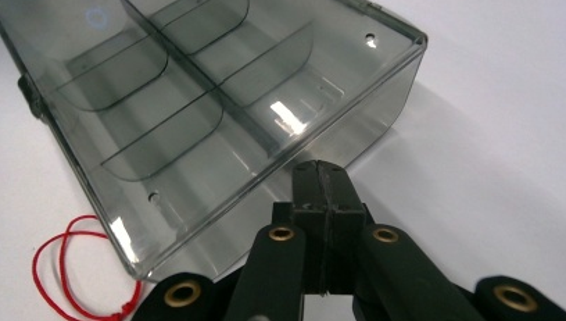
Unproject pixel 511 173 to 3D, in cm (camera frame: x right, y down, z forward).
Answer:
(10.0, 0.5, 13.0)

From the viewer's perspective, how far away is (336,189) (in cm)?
8.3

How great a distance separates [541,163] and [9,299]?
0.786 ft

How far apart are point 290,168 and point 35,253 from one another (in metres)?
0.131

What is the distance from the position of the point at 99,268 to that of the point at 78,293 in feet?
0.039

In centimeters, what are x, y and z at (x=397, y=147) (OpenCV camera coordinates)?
(5.4, -0.6, 14.3)

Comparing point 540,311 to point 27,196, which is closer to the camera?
point 540,311

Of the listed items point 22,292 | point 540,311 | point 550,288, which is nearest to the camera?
point 540,311

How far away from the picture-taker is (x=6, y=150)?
0.174m

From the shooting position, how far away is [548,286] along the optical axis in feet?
0.353

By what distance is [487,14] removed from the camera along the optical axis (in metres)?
0.180

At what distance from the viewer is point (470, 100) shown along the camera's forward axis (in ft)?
0.495

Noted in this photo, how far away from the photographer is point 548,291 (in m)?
0.107

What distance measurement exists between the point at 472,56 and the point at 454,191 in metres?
0.085

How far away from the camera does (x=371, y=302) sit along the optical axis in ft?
0.215

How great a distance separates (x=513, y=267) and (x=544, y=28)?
0.464 ft

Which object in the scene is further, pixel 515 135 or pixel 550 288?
pixel 515 135

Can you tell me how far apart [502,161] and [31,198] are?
0.230 m

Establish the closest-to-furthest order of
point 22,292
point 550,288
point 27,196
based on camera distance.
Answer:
point 550,288 < point 22,292 < point 27,196

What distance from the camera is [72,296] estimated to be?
127 mm

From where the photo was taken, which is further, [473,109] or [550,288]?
[473,109]

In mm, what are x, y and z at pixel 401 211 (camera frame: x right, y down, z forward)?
(51, 22, 128)

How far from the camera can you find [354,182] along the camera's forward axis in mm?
136
